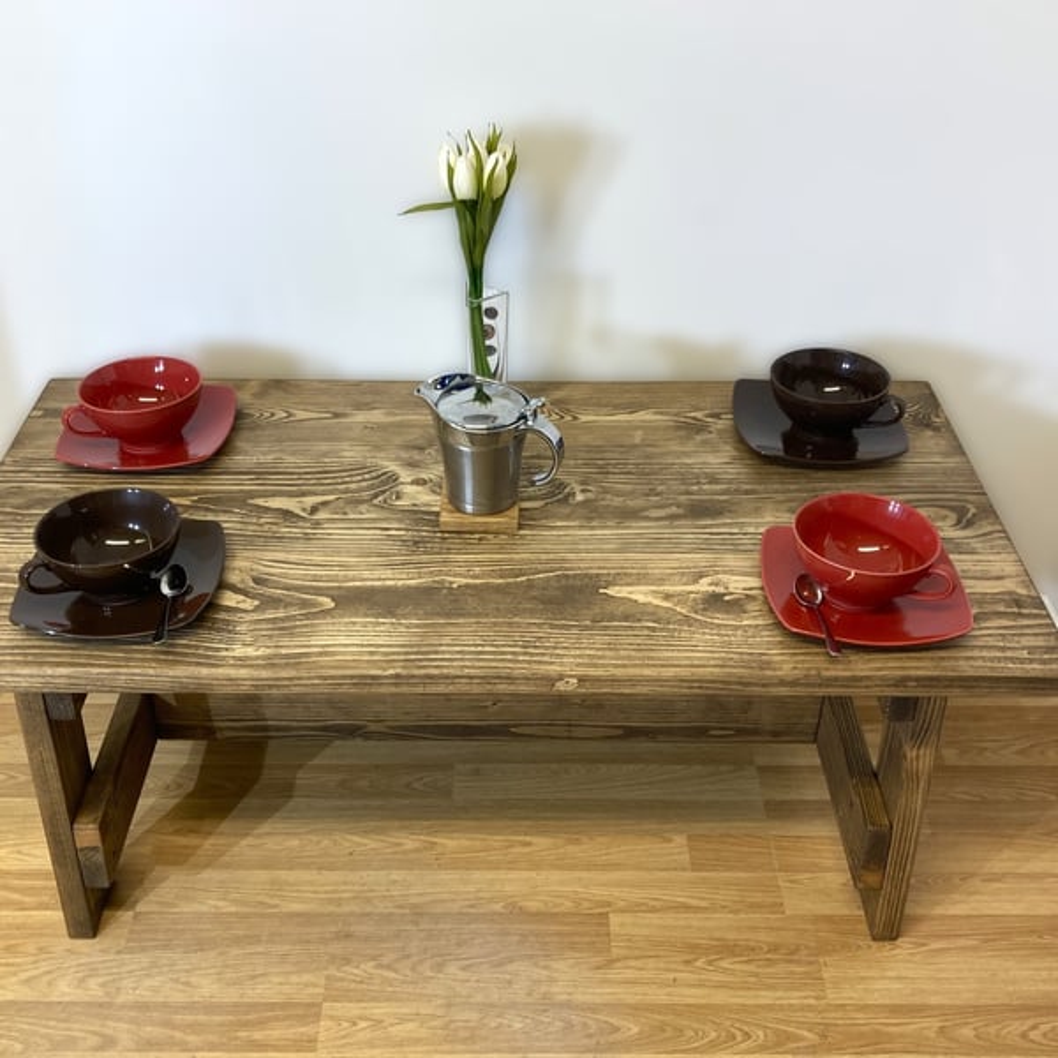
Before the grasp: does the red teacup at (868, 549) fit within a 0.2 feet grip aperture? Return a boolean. false
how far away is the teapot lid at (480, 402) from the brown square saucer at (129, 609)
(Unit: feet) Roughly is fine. 1
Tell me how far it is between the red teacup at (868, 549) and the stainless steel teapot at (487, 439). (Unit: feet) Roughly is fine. 1
